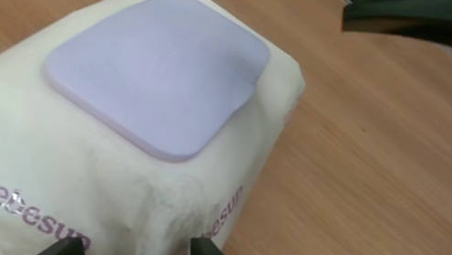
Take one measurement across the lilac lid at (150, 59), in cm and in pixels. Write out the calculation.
Real span: about 6.9 cm
Edges: (97, 23), (231, 115)
Span in pixels = sqrt((231 - 97)^2 + (115 - 23)^2) = 163 px
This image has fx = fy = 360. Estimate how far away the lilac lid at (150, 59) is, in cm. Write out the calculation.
Distance = focal length * real span / span in pixels = 360 * 6.9 / 163 = 15.2 cm
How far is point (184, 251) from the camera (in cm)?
11.9
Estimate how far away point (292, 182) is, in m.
0.25
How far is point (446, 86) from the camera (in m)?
0.47
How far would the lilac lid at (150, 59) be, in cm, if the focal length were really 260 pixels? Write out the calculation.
Distance = focal length * real span / span in pixels = 260 * 6.9 / 163 = 11.0 cm
